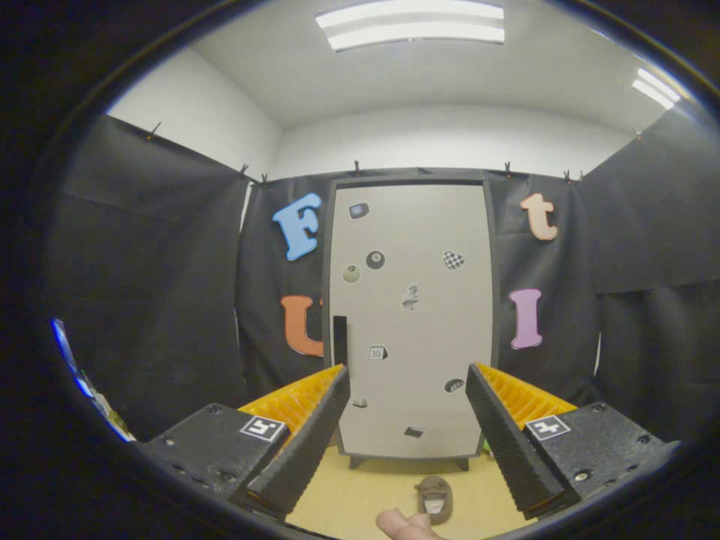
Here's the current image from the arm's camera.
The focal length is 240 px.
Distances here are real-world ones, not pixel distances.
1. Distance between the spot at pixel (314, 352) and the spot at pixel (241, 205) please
Just about 102.9 cm.
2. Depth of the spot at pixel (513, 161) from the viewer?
It's 122.0 cm away.
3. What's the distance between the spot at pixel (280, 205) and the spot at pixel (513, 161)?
~153.3 cm
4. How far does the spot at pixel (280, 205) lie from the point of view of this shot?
That's 133.3 cm.
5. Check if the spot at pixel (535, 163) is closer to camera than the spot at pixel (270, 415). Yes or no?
no
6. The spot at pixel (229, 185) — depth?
Close to 118.1 cm.
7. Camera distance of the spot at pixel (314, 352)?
The camera is 107.0 cm from the spot at pixel (314, 352).
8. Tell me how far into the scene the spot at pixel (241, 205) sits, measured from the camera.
It's 127.7 cm away.
